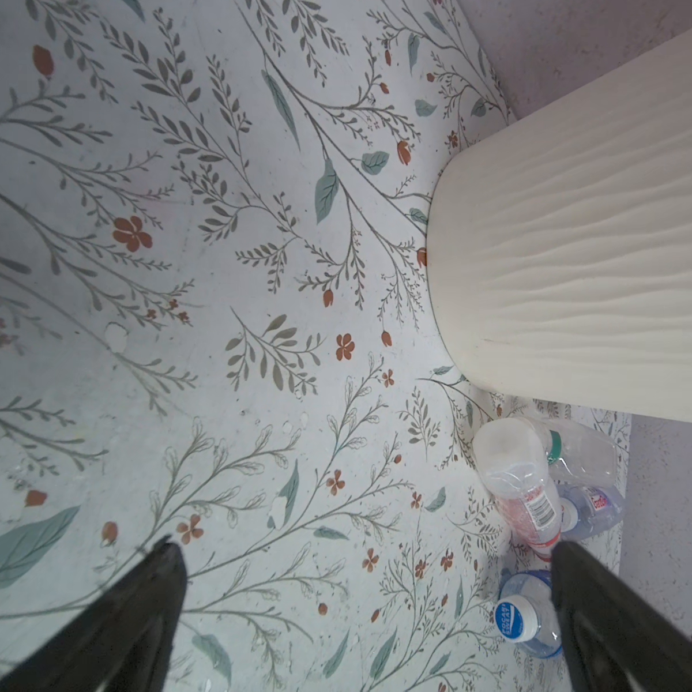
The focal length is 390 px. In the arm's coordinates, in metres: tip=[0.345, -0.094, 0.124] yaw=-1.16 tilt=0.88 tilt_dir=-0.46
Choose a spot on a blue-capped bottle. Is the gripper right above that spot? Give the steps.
Blue-capped bottle: at (526, 621)
Going straight down, the gripper lands at: (190, 470)
Error right in the picture ~ 0.257 m
Error up in the picture ~ -0.154 m
Picture right, in the arm's axes = (cos(yaw), sin(yaw)) = (cos(-1.16), sin(-1.16)) = (0.399, -0.917)
Picture up, in the arm's axes = (-sin(yaw), cos(yaw)) = (0.917, 0.399)
Move = error right * picture right + error up * picture up = 0.257 * (0.399, -0.917) + (-0.154) * (0.917, 0.399) = (-0.039, -0.297) m
New position = tip + move = (0.345, -0.094) + (-0.039, -0.297) = (0.306, -0.391) m
Length of the move = sqrt((-0.039)**2 + (-0.297)**2) = 0.300 m
Lined up (within 0.02 m)? 0.300 >= 0.02, so no
